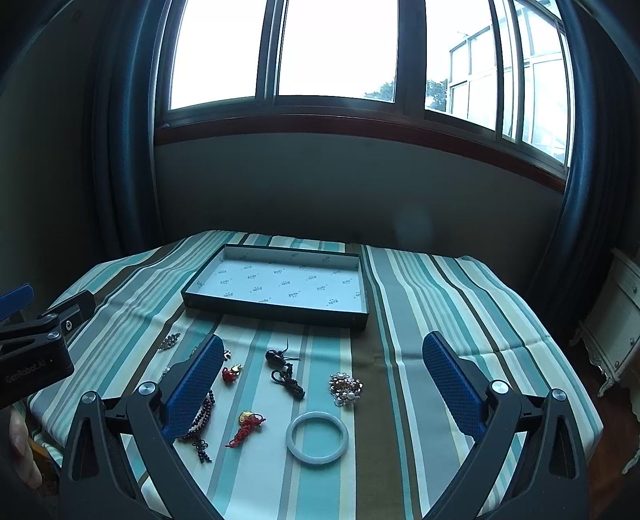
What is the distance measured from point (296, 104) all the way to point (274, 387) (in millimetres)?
997

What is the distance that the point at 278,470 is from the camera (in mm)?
188

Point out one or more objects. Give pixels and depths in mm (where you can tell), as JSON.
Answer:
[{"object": "white cabinet", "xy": [616, 320]}, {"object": "pale bangle", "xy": [317, 438]}, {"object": "black cord pendant", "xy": [286, 374]}, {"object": "pearl brooch", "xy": [346, 388], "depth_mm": 283}]

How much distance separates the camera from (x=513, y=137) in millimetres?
787

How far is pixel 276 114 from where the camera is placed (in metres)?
0.759

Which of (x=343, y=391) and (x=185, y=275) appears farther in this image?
(x=185, y=275)

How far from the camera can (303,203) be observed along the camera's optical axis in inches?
35.82

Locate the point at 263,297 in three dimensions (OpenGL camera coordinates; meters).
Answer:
(-0.111, -0.056, -0.451)

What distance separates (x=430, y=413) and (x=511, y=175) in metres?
1.027

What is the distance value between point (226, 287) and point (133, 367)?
9.80 inches

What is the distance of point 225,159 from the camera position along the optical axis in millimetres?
838

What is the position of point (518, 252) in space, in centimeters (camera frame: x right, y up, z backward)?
(96.8, 7.8, -92.1)

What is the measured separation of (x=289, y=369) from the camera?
305mm

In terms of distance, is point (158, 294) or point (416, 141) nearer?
point (158, 294)

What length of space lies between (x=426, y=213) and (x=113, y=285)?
105.3 cm

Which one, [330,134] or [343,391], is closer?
[343,391]

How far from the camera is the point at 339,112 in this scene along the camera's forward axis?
2.568ft

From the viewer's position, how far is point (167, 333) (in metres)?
0.340
